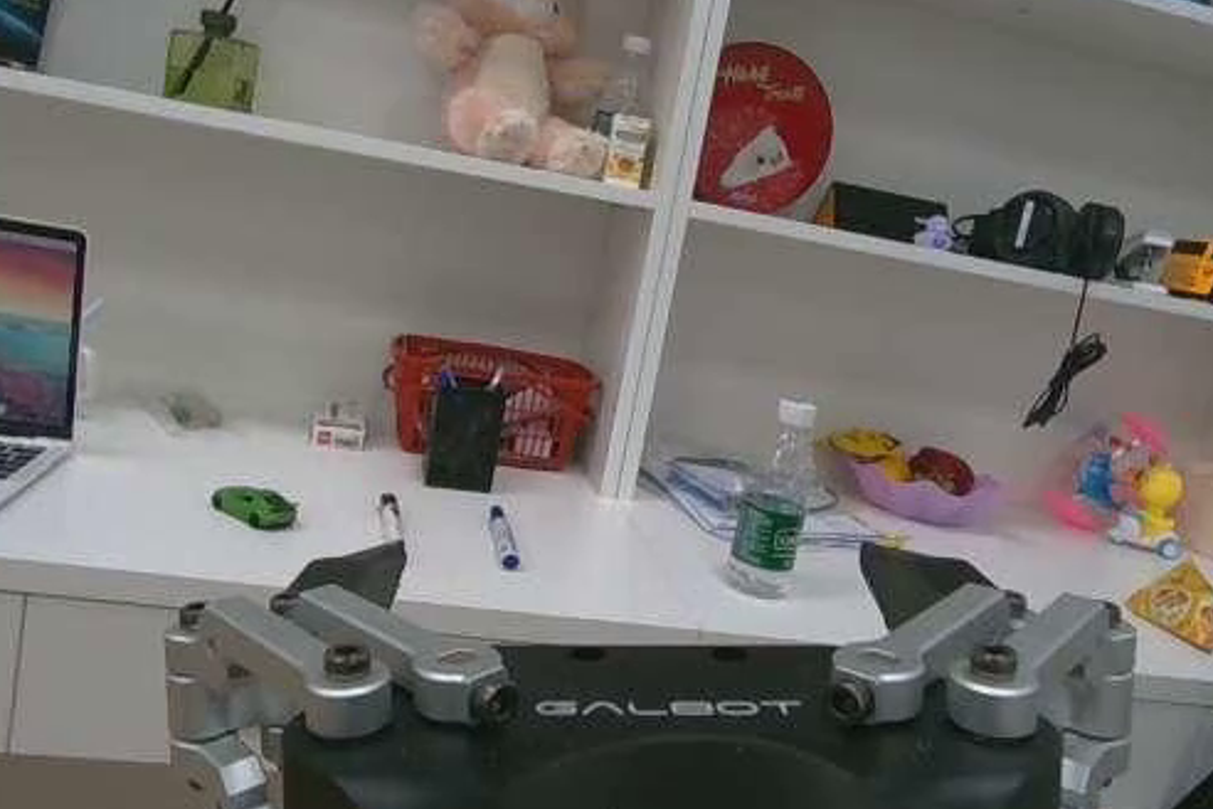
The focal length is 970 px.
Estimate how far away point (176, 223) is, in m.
1.108
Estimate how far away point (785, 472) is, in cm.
80.8
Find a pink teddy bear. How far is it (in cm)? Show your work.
Pixel: (504, 30)
Edge pixels: (427, 57), (575, 57)
Apparent size = 575 − 427 = 148 px
Actual size ≈ 17.0 cm
Distance = focal length × actual size / apparent size = 970 × 17.0 / 148 = 111.4 cm
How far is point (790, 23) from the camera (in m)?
1.199
